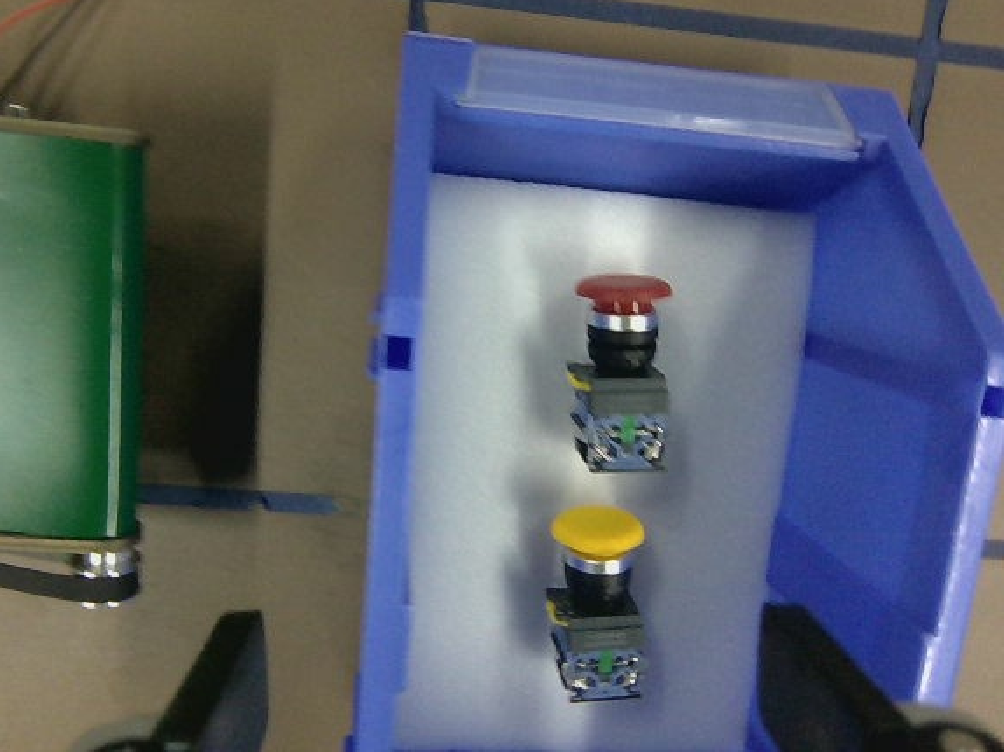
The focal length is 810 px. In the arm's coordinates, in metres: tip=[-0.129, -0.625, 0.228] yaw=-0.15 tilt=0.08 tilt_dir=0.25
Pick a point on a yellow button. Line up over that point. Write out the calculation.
Yellow button: pixel (597, 600)
Spot straight below the gripper: (444, 428)
Error right in the image ≈ 0.061 m
Error up in the image ≈ -0.071 m
Image right, in the arm's axes = (cos(yaw), sin(yaw)) = (cos(-0.15), sin(-0.15)) = (0.989, -0.149)
Image up, in the arm's axes = (-sin(yaw), cos(yaw)) = (0.149, 0.989)
Move = error right × image right + error up × image up = 0.061 × (0.989, -0.149) + (-0.071) × (0.149, 0.989) = (0.050, -0.079) m
New position = tip + move = (-0.129, -0.625) + (0.050, -0.079) = (-0.079, -0.704) m
Length of the move = √(0.050² + (-0.079)²) = 0.093 m
Lined up before the move (within 0.02 m)? 0.093 ≥ 0.02, so no
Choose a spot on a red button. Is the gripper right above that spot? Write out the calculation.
Red button: pixel (623, 371)
Spot straight below the gripper: (444, 428)
Error right in the image ≈ 0.072 m
Error up in the image ≈ 0.027 m
Image right, in the arm's axes = (cos(yaw), sin(yaw)) = (cos(-0.15), sin(-0.15)) = (0.989, -0.149)
Image up, in the arm's axes = (-sin(yaw), cos(yaw)) = (0.149, 0.989)
Move = error right × image right + error up × image up = 0.072 × (0.989, -0.149) + 0.027 × (0.149, 0.989) = (0.075, 0.016) m
New position = tip + move = (-0.129, -0.625) + (0.075, 0.016) = (-0.054, -0.609) m
Length of the move = √(0.075² + 0.016²) = 0.077 m
Lined up (within 0.02 m)? 0.077 ≥ 0.02, so no
